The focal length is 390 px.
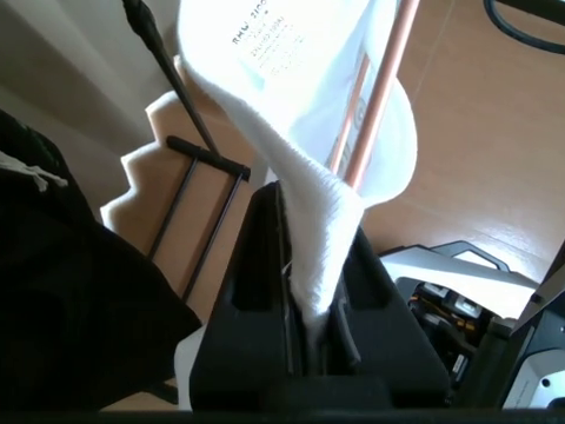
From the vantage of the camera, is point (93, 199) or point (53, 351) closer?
point (53, 351)

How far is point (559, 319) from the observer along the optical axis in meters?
0.441

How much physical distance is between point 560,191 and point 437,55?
61.5 cm

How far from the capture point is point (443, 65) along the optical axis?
1357 millimetres

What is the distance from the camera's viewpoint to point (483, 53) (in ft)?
4.441

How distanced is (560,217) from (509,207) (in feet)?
0.541

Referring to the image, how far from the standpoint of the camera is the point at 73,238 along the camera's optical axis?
0.434 meters

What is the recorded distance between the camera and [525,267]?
4.109 ft

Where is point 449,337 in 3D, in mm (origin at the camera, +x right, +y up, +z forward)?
(448, -339, 1043)

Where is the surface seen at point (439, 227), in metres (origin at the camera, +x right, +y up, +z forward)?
(0.518, -0.052, 1.283)

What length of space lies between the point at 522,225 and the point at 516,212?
0.046m

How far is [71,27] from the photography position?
0.717m

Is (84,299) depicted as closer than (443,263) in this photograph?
Yes

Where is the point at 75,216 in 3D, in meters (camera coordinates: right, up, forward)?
(-0.271, -0.005, 0.487)

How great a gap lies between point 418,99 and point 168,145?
2.895 ft

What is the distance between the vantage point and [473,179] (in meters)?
1.300

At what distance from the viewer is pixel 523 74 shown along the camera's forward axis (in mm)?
1338

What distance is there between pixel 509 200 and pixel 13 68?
1.399 m

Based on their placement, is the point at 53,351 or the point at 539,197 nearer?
the point at 53,351

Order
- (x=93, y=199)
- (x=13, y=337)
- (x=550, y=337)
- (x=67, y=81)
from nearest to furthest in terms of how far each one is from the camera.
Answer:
(x=13, y=337) → (x=550, y=337) → (x=67, y=81) → (x=93, y=199)

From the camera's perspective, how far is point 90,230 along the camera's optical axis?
20.03 inches

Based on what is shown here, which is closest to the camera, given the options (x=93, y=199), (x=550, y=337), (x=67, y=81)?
(x=550, y=337)

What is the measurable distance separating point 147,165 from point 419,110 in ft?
3.166
